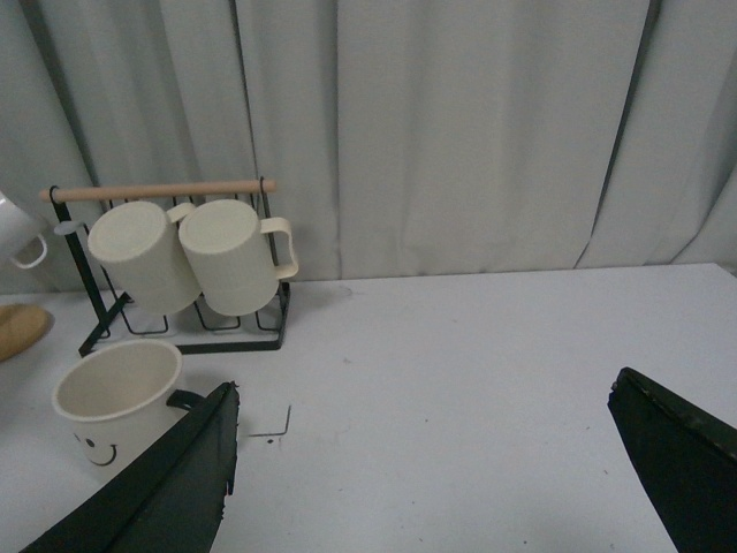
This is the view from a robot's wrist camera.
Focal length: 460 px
The cup at (116, 399) is on the left or the right of the end effector?
Answer: Confirmed: left.
how far forward along the tool axis is the cup at (116, 399) relative to the finger tips
Answer: About 21.2 centimeters.
Give the up/down error between the gripper's forward axis and the cup at (116, 399), measured in the wrist camera view.
Answer: Roughly 21.4 centimeters down.
